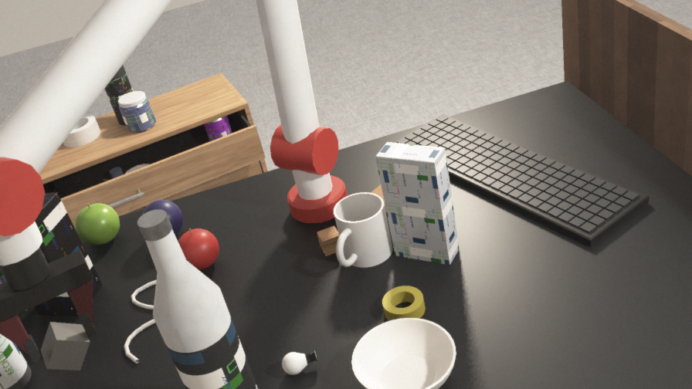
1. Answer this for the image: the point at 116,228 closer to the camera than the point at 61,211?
no
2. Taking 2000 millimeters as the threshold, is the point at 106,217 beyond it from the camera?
no
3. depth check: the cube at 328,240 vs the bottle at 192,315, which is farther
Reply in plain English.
Of the cube at 328,240 and the bottle at 192,315, the one farther from the camera is the cube.
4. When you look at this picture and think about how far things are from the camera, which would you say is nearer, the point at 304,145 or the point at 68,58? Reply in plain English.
Of the point at 304,145 and the point at 68,58, the lower depth value goes to the point at 68,58.
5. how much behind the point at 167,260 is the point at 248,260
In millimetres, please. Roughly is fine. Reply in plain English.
The depth offset of the point at 248,260 relative to the point at 167,260 is 406 millimeters.
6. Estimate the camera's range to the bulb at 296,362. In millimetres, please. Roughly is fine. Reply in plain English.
The z-distance from the camera to the bulb at 296,362 is 943 millimeters.
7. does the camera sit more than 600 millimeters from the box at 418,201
yes
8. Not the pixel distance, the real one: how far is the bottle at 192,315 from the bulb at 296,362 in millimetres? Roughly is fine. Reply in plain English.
Going straight from the bottle at 192,315 to the bulb at 296,362 covers 202 millimeters.
